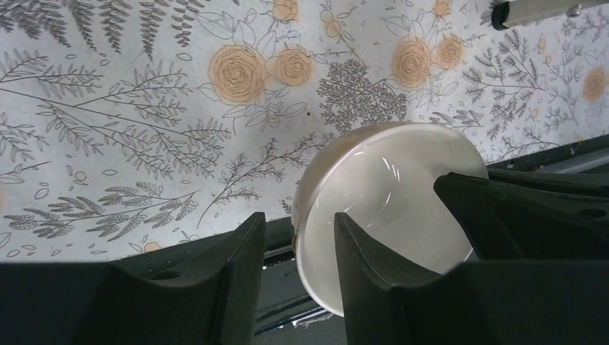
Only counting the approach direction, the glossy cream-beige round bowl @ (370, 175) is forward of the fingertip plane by 47 mm.
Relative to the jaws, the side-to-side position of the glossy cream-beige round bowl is 44 mm to the right.
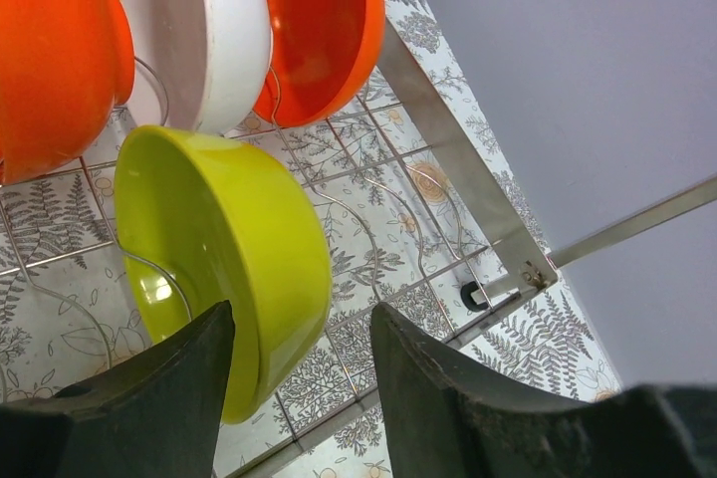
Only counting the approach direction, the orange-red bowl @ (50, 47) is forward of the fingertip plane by 68 mm.
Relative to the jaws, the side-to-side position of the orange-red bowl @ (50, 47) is 88 mm to the left.
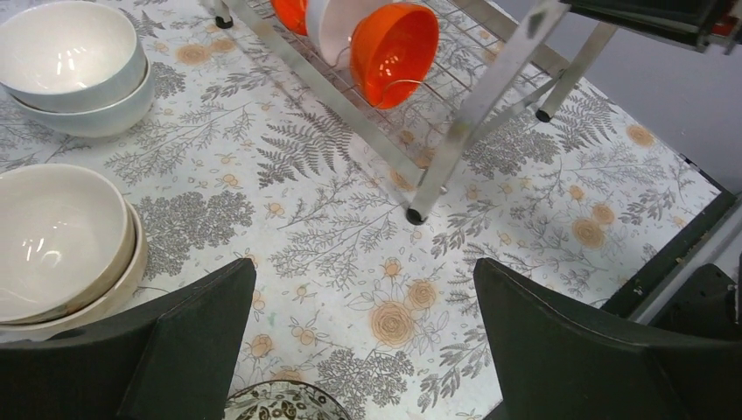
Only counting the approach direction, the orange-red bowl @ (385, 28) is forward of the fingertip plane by 290 mm.
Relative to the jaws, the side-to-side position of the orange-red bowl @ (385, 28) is 14 mm to the right.
